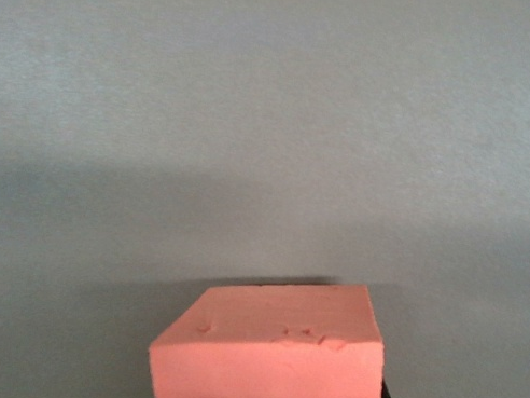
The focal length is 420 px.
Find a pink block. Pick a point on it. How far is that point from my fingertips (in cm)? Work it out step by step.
Where the fingertips would meet: at (282, 394), depth ≈ 16.4 cm
Pink block: at (267, 371), depth ≈ 10.9 cm
Ahead = object depth − fingertip depth = 10.9 − 16.4 = -5.5 cm
Right of the fingertips ≈ 0.0 cm
Down from the fingertips ≈ -2.7 cm
Straight-line distance = √(ahead² + right² + down²) = √((-5.5)² + 0.0² + (-2.7)²) = 6.1 cm
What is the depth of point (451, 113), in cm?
17.1
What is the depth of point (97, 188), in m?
0.17
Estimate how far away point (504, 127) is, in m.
0.17
